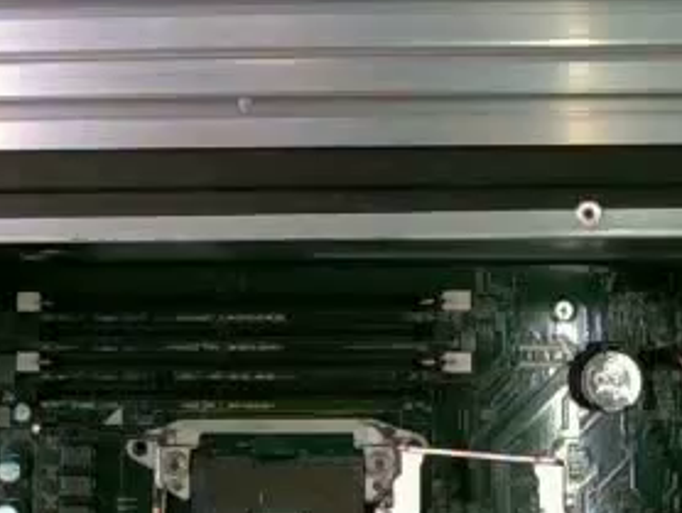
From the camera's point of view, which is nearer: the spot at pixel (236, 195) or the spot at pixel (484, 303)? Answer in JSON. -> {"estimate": "spot at pixel (236, 195)"}
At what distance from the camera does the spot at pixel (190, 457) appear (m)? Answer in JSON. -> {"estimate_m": 0.325}
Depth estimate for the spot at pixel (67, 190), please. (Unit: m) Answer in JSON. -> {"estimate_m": 0.189}
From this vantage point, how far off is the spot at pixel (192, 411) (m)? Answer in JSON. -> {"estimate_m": 0.332}
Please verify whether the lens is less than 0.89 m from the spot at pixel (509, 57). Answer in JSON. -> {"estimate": true}
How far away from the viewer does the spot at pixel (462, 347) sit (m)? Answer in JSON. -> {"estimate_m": 0.342}
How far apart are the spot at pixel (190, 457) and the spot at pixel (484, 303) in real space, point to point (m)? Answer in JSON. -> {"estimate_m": 0.115}
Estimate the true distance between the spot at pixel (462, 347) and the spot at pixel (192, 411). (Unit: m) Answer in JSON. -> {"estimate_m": 0.096}
